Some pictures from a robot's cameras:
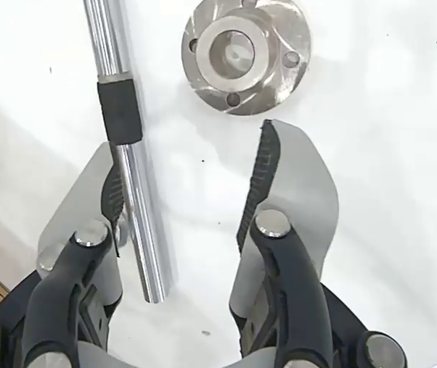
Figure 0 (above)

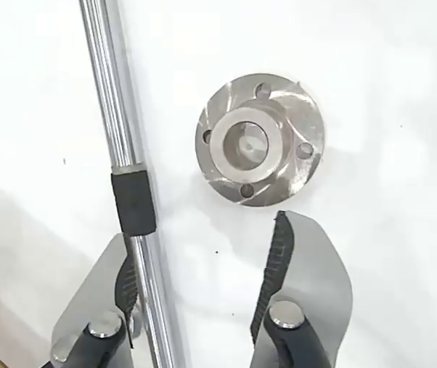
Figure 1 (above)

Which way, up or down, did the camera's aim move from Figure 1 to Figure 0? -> down
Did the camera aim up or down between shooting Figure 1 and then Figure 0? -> down
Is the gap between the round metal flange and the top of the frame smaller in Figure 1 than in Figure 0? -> no
